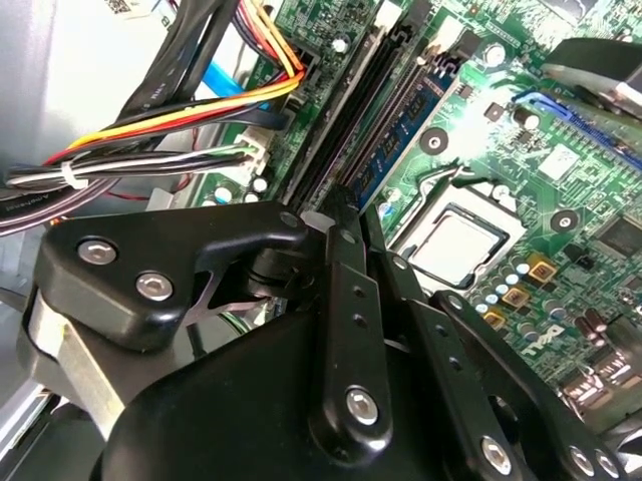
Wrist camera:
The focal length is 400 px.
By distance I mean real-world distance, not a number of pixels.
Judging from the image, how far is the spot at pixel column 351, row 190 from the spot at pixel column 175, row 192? about 9.1 cm
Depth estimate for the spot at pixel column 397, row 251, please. about 19.3 cm
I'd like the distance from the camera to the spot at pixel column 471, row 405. about 7.5 cm
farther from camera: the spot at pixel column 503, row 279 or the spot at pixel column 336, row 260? the spot at pixel column 503, row 279
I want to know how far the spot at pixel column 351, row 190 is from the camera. about 17.2 cm
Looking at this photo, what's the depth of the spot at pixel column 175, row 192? about 20.0 cm
